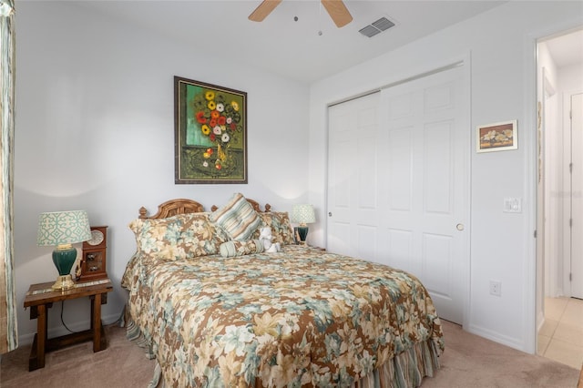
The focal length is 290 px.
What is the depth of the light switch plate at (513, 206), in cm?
241.6
